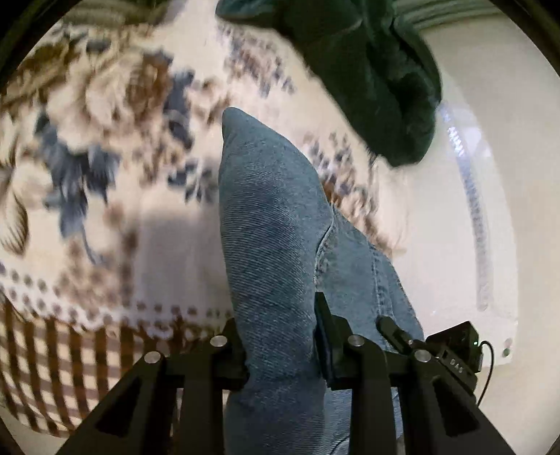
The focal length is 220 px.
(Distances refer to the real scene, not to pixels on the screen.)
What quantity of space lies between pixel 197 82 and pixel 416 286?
72.9 cm

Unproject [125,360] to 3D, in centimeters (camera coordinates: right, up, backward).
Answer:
(-15.7, -12.8, -15.1)

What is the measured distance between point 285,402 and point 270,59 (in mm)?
543

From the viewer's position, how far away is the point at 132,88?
19.6 centimetres

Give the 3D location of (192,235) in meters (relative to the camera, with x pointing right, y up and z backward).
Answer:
(-0.098, -0.008, -0.235)

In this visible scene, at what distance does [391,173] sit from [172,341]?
756 millimetres

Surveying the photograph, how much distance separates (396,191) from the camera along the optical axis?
25.83 inches

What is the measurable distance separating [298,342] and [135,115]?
285mm

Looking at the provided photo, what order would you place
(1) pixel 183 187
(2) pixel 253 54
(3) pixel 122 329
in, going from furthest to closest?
(2) pixel 253 54, (1) pixel 183 187, (3) pixel 122 329

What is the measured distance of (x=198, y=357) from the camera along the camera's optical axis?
0.069 meters

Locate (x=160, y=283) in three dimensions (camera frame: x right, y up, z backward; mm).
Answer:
(-123, -56, -200)

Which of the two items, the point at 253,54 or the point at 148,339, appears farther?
the point at 253,54

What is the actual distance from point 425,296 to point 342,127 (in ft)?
1.761

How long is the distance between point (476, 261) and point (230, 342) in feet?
2.238

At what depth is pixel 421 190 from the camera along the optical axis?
647mm

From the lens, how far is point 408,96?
527 millimetres

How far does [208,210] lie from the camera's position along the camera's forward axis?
0.834ft

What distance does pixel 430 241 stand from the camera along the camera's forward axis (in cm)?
57.7

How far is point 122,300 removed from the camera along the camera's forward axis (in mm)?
169

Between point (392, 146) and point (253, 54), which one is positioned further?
point (392, 146)

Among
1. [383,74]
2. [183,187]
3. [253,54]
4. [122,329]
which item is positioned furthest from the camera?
[383,74]

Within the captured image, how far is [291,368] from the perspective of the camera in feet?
0.264

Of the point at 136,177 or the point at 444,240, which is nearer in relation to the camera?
the point at 136,177
